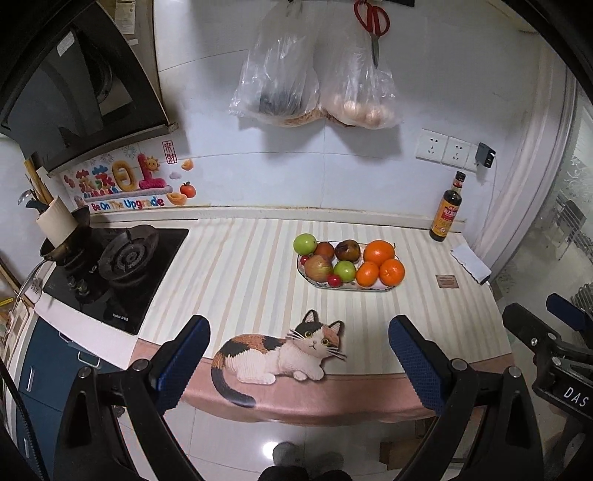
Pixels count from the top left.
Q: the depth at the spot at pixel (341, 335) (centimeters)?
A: 46.2
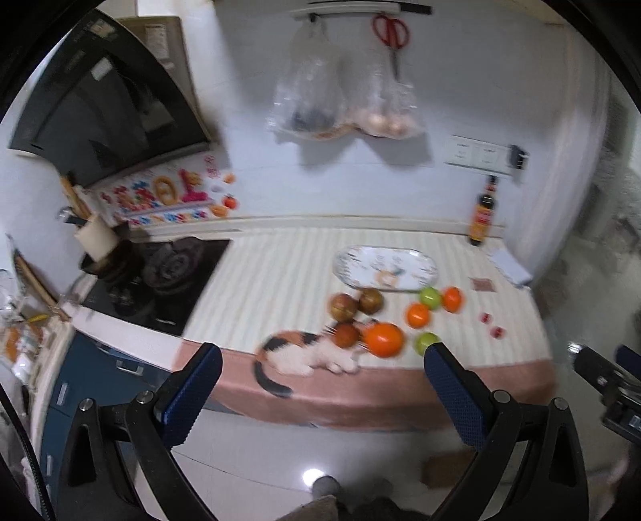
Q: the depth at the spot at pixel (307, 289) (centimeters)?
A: 65.3
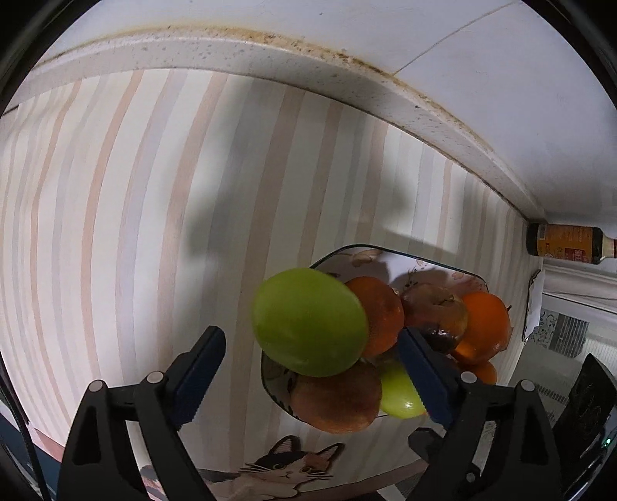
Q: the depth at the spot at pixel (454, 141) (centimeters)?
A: 18.1
